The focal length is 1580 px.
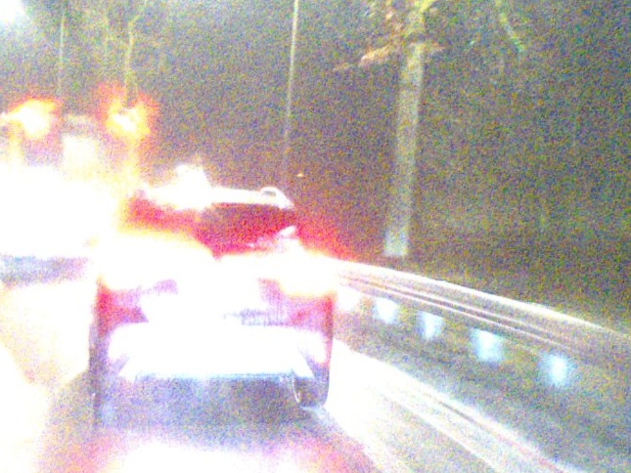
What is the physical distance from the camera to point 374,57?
19.7m

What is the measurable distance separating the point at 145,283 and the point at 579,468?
3110 mm

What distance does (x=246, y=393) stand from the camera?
10463mm

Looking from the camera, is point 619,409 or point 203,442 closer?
point 203,442

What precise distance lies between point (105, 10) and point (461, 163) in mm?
13571

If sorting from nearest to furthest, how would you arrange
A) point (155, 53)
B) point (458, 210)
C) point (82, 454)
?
point (82, 454) < point (458, 210) < point (155, 53)

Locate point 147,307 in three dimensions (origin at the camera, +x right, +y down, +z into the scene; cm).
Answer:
(-111, 45, 1037)

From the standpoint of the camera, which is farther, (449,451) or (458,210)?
(458,210)

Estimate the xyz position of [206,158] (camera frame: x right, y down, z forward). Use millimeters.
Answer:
(-731, -499, 10548)

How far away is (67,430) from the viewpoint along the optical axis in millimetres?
10337

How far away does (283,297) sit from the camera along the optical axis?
34.5 ft

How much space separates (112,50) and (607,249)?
15710 millimetres

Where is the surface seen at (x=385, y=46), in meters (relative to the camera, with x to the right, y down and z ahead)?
(0.92, -2.38, 20.63)

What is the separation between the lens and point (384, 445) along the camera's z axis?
10.1 metres

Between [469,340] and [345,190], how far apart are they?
660 centimetres

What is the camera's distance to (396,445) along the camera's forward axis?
32.9 ft

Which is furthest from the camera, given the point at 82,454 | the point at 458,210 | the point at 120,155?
the point at 458,210

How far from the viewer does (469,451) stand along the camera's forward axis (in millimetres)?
9615

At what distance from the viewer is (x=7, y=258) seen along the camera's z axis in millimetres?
28096

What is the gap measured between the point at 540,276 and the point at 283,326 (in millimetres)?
21487

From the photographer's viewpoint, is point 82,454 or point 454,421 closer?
point 82,454

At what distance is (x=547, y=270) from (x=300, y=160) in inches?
851

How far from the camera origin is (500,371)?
1327 cm
